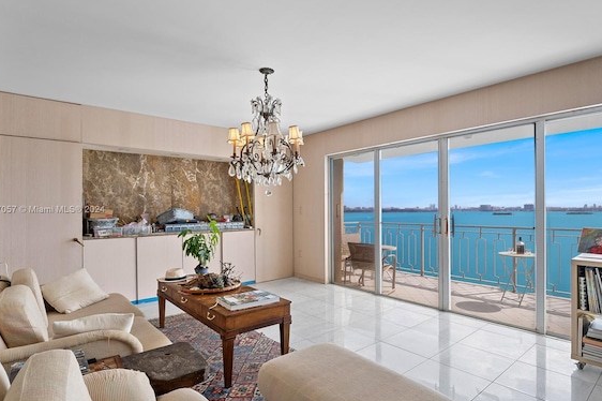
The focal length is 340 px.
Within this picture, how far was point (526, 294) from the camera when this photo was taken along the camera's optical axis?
396cm

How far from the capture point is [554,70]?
3.23 m

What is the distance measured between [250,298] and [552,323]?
3.31m

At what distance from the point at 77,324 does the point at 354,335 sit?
245cm

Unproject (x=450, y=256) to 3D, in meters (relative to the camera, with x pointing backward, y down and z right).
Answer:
(-4.17, 0.71, 1.88)

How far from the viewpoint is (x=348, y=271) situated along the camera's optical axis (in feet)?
18.4

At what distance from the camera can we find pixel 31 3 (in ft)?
7.42

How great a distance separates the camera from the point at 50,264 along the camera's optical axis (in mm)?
4116

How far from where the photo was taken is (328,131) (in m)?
5.79

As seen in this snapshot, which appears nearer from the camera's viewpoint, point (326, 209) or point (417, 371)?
point (417, 371)

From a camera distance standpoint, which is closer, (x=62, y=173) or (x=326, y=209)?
(x=62, y=173)

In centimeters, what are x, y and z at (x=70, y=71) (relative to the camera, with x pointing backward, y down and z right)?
(-334, -123, -220)

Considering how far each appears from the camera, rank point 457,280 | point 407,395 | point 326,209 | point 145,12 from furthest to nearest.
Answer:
point 326,209
point 457,280
point 145,12
point 407,395

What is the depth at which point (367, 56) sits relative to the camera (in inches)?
117

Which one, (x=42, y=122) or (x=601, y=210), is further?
(x=42, y=122)

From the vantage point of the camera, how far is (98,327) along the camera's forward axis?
2.14 meters

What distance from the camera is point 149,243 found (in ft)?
16.1

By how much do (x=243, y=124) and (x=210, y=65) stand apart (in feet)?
1.96

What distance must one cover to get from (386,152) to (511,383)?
3.38m

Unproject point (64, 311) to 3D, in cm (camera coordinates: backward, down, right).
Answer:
(-284, 92, -196)

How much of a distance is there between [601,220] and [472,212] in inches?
47.2

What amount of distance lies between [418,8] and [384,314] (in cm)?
326

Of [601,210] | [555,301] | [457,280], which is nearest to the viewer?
[601,210]
